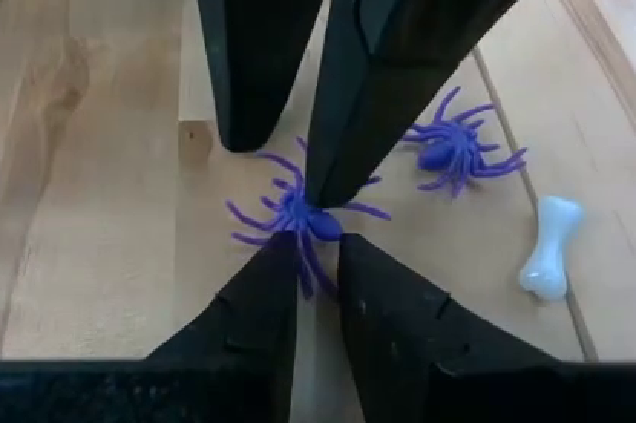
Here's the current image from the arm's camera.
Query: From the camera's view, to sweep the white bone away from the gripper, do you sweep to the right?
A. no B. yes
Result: B.
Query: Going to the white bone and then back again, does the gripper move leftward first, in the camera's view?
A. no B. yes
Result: A.
